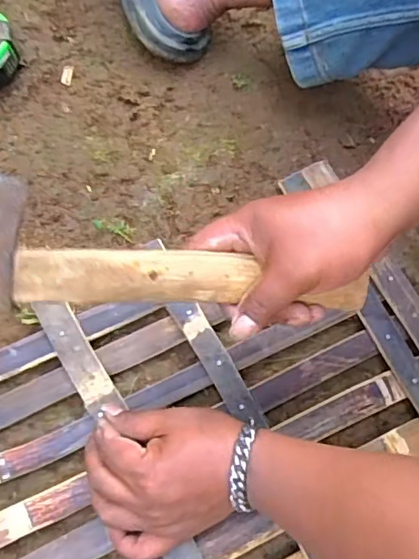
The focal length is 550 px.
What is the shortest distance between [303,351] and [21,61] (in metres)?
0.42

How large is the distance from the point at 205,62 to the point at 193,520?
45.2cm

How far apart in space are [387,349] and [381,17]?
0.900ft

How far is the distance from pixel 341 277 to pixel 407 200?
60 millimetres

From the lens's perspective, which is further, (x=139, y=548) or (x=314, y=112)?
(x=314, y=112)

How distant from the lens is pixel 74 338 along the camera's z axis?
46.5 centimetres

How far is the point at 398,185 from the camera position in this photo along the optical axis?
330mm

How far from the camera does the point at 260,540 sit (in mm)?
427

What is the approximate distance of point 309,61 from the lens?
0.51 m

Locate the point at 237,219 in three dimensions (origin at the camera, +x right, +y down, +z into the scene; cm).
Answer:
(1.9, -3.8, 36.3)

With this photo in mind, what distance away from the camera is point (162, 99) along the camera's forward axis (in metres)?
0.58

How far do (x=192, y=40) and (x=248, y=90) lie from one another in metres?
0.07

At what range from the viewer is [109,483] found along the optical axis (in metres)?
0.39

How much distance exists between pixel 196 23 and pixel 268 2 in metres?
0.07

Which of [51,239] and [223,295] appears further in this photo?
[51,239]

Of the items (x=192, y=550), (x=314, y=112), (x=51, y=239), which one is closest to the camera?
(x=192, y=550)

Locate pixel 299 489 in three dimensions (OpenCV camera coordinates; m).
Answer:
(0.054, 0.126, 0.322)

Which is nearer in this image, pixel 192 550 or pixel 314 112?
pixel 192 550

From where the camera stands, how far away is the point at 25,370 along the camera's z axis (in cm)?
46.7

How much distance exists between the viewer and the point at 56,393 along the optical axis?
1.507 ft

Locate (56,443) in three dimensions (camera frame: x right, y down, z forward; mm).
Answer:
(-125, 135, 443)

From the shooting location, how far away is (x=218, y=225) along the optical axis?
1.201 ft

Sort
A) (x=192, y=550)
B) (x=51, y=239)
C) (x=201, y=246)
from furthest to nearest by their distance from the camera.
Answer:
1. (x=51, y=239)
2. (x=192, y=550)
3. (x=201, y=246)
